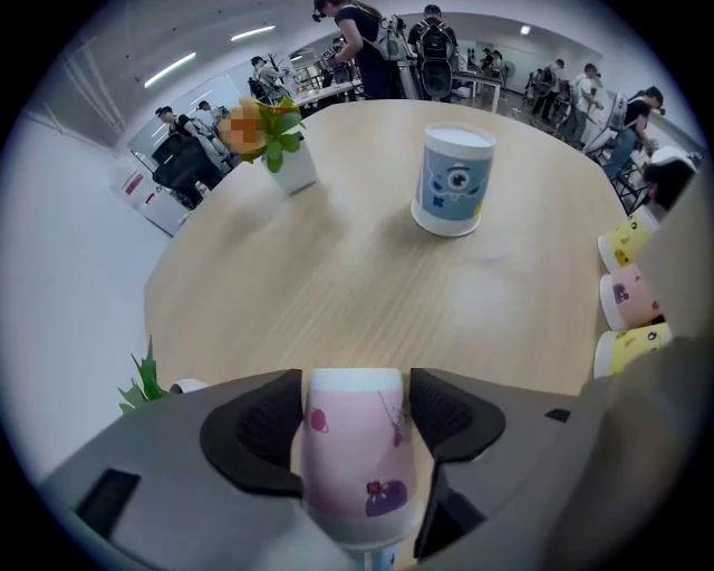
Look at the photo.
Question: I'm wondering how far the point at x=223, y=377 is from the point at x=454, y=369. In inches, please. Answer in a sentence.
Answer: The Euclidean distance from the point at x=454, y=369 to the point at x=223, y=377 measures 8.8 inches.

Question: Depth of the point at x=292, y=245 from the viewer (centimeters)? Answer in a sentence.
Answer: Seen from the camera, the point at x=292, y=245 lies at a depth of 18.9 centimeters.

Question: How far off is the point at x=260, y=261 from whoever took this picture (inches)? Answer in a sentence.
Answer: Along the camera's viewing axis, the point at x=260, y=261 is 7.5 inches out.

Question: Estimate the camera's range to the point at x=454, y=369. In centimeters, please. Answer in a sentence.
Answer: The range from the camera to the point at x=454, y=369 is 10.8 centimeters.

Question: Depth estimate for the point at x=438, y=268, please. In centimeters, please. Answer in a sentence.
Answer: From the lens, the point at x=438, y=268 is about 14.2 centimeters away.

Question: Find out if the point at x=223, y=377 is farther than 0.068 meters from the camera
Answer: yes

